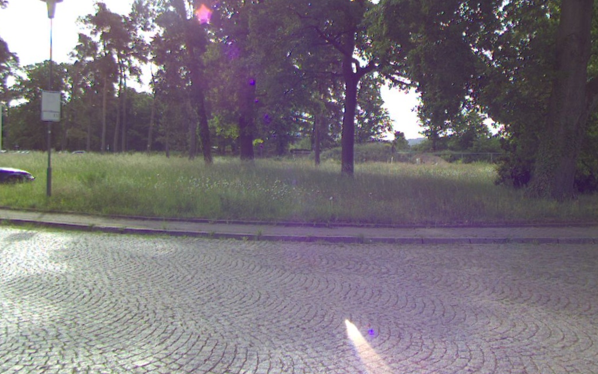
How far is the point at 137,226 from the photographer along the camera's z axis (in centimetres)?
1180

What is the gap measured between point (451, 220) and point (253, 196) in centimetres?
452

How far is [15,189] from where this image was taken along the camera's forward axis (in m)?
15.6

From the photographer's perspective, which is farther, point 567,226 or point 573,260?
point 567,226

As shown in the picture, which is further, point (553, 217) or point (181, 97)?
point (181, 97)

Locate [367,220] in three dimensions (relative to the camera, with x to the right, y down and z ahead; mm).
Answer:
(1476, 695, 12669)

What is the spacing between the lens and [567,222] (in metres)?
13.2

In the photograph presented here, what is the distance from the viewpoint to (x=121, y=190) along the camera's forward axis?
14518 mm

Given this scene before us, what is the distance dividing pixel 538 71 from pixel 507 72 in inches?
130

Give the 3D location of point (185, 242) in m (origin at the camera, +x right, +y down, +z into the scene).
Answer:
(-1.91, 0.88, 9.65)

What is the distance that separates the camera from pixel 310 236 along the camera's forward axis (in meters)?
11.1

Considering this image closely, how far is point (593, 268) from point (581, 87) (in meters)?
10.6

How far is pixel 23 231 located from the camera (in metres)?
10.3

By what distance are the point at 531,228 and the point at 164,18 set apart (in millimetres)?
28809

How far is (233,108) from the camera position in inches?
1614

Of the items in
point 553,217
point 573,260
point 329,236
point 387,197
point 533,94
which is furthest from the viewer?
point 533,94

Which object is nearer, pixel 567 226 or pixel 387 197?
pixel 567 226

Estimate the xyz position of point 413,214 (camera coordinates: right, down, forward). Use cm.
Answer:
(258, 58, 1312)

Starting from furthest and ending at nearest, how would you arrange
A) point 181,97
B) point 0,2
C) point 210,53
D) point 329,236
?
point 0,2, point 210,53, point 181,97, point 329,236

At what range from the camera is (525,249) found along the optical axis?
381 inches

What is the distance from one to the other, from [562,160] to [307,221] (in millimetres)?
9085

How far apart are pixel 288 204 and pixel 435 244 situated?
4.10 meters

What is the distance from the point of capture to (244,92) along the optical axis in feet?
150
